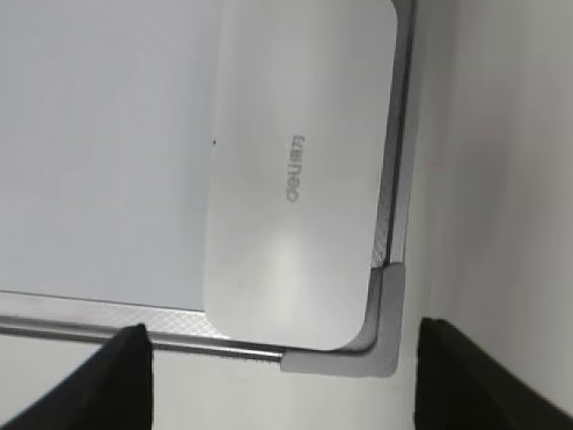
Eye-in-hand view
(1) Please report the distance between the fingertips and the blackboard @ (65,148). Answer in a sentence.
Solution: The gap from the gripper tips to the blackboard @ (65,148) is around 16.5 cm.
